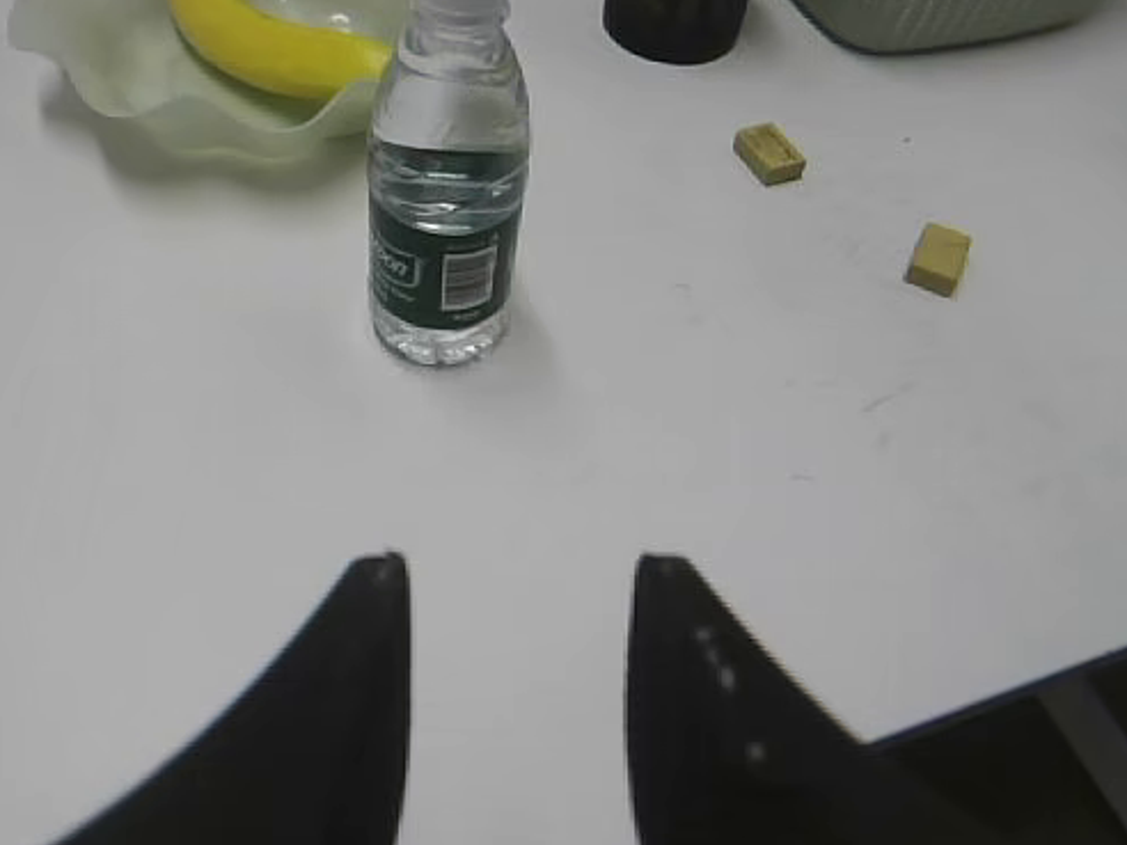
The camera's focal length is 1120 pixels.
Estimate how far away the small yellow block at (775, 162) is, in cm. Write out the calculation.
Actual span ≈ 3.4 cm
Opposite edges: (748, 129), (791, 180)
Span in the image = √((791 − 748)² + (180 − 129)²) = 67 px
Distance = focal length × actual span / span in the image = 1120 × 3.4 / 67 = 56.8 cm
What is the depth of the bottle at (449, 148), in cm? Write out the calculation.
Actual span ≈ 5.5 cm
Opposite edges: (369, 148), (527, 148)
Span in the image = 527 − 369 = 158 px
Distance = focal length × actual span / span in the image = 1120 × 5.5 / 158 = 39.0 cm
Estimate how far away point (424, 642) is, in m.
0.379
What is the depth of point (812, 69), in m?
0.621
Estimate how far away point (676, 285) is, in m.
0.501
